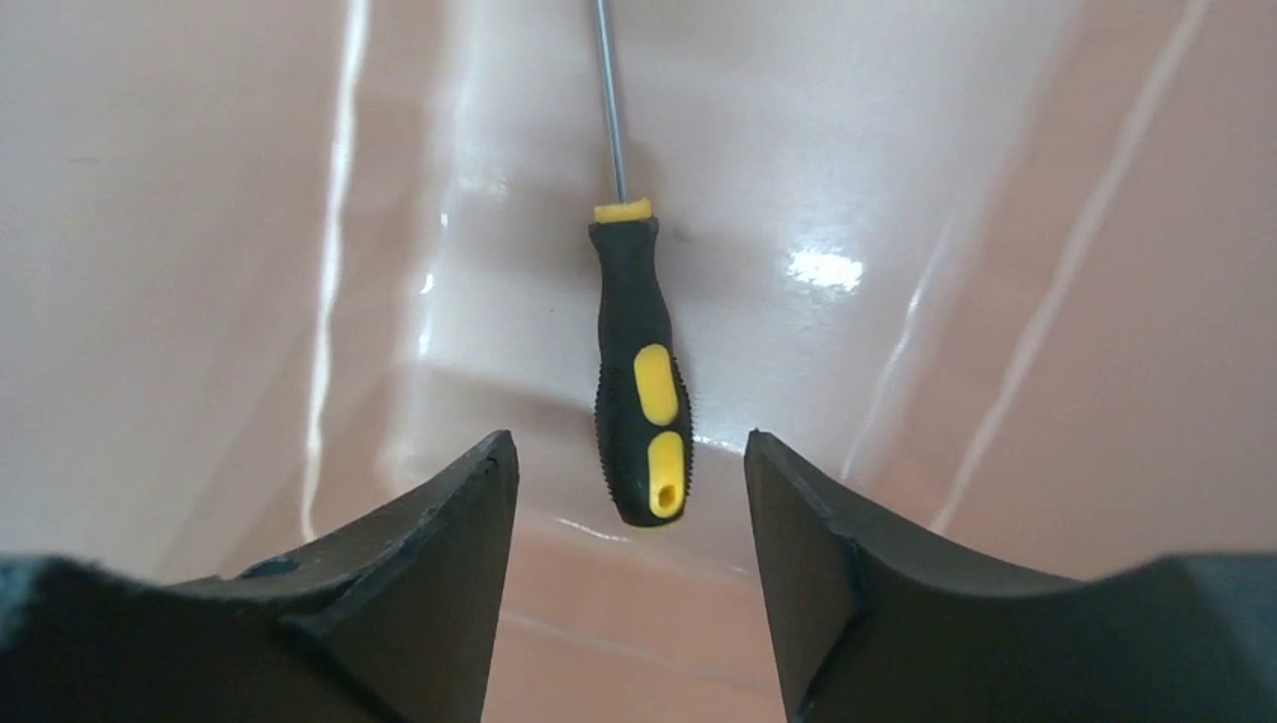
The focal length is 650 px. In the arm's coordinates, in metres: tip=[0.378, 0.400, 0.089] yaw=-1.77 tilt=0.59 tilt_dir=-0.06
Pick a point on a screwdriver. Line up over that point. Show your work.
Screwdriver: pixel (640, 377)
Where the gripper would land: (650, 378)
Offset right in the picture ≈ -0.003 m
Offset up in the picture ≈ 0.000 m
Picture right, in the arm's axes = (cos(yaw), sin(yaw)) = (cos(-1.77), sin(-1.77)) = (-0.198, -0.980)
Picture up, in the arm's axes = (-sin(yaw), cos(yaw)) = (0.980, -0.198)
Move = offset right × picture right + offset up × picture up = -0.003 × (-0.198, -0.980) + 0.000 × (0.980, -0.198) = (0.001, 0.003) m
New position = tip + move = (0.378, 0.400) + (0.001, 0.003) = (0.379, 0.403) m
Length of the move = √(0.001² + 0.003²) = 0.003 m
Already lined up (within 0.02 m)? 0.003 < 0.02, so yes
